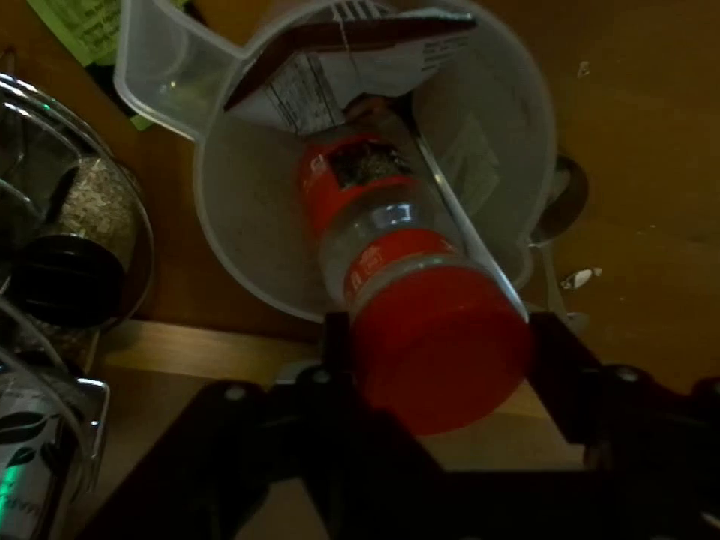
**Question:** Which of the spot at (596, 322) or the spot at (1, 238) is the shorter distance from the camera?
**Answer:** the spot at (1, 238)

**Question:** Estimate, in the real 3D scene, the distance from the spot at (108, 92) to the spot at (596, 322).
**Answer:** around 0.378 m

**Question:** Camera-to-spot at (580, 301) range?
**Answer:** around 0.423 m

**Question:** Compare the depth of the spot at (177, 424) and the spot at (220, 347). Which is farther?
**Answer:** the spot at (220, 347)

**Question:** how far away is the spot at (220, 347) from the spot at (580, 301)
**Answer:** around 0.275 m

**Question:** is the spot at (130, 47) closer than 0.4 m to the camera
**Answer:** yes

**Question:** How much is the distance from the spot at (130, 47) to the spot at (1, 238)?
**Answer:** around 0.212 m

